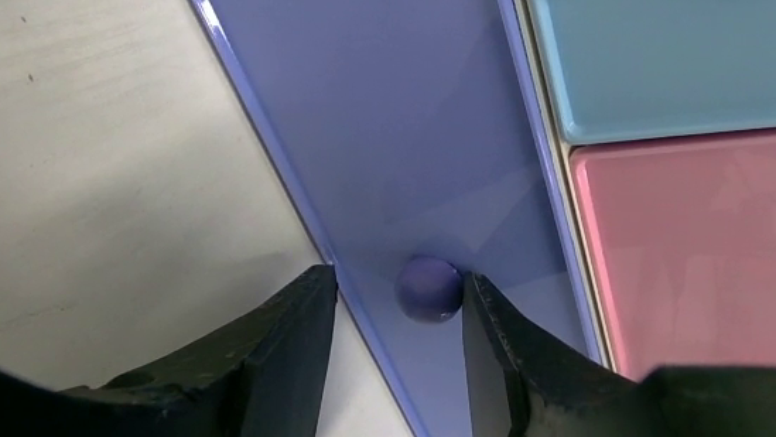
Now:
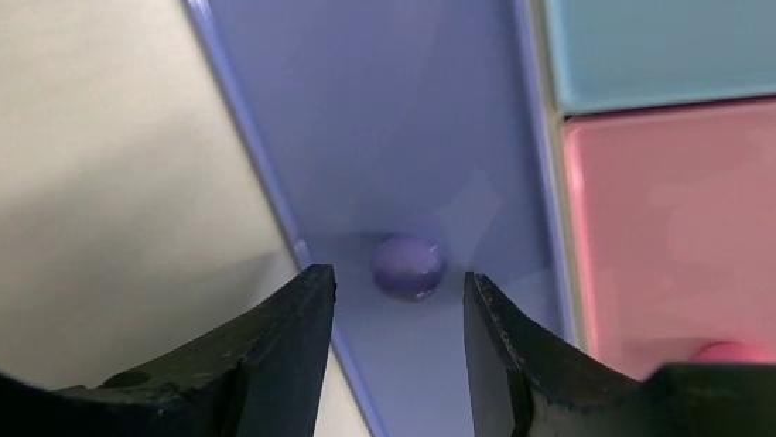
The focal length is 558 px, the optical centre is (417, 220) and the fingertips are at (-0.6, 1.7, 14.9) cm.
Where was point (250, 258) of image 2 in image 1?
[278, 262]
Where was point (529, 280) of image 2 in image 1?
[549, 295]
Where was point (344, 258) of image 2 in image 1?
[368, 269]
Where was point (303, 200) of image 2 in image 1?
[330, 213]
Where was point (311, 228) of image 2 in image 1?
[340, 241]
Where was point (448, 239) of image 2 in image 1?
[465, 252]
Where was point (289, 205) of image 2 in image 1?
[317, 217]
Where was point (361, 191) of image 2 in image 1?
[380, 203]
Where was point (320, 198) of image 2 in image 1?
[346, 213]
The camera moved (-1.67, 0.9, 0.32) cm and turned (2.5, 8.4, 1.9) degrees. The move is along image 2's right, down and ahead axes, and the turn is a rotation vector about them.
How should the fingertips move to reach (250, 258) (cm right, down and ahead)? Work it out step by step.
In image 1: (278, 262)
Lens distortion: small
With the camera's turn undone = (278, 262) rotated by (-2.5, -8.4, -1.9) degrees = (188, 296)
Parallax in x = 188 - 250 = -62 px
Pixels from centre = 188 - 417 = -229 px
Depth = (focal length · move right - pixels from centre · move ahead) / parallax = (558 · (-1.67) - (-229) · 0.32) / (-62) = (-931.86 - (-73.28)) / (-62) = -858.58 / (-62) = 13.8 cm
Right of the camera = (x - centre x) · depth / focal length = (250 - 417) · 13.8 / 558 = -4.1 cm
Down from the camera = (y - centre y) · depth / focal length = (258 - 220) · 13.8 / 558 = 0.9 cm
From the fingertips = (right, down, depth) - fingertips = (-4.1, 0.9, 13.8) - (-0.6, 1.7, 14.9) = (-3.5, -0.8, -1.1) cm
Between the fingers? maybe
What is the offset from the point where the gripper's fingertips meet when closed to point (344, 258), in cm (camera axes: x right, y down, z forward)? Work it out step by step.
In image 1: (368, 269)
Lens distortion: small
With the camera's turn undone = (368, 269) rotated by (-2.5, -8.4, -1.9) degrees = (286, 298)
Parallax in x = 286 - 344 = -58 px
Pixels from centre = 286 - 417 = -131 px
Depth = (focal length · move right - pixels from centre · move ahead) / parallax = (558 · (-1.67) - (-131) · 0.32) / (-58) = (-931.86 - (-41.92)) / (-58) = -889.94 / (-58) = 15.3 cm
Right of the camera = (x - centre x) · depth / focal length = (344 - 417) · 15.3 / 558 = -2.0 cm
Down from the camera = (y - centre y) · depth / focal length = (258 - 220) · 15.3 / 558 = 1.0 cm
From the fingertips = (right, down, depth) - fingertips = (-2.0, 1.0, 15.3) - (-0.6, 1.7, 14.9) = (-1.4, -0.7, 0.4) cm
Between the fingers? maybe
